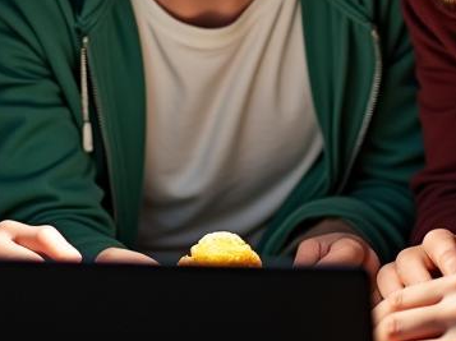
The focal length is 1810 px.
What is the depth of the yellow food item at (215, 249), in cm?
157.3
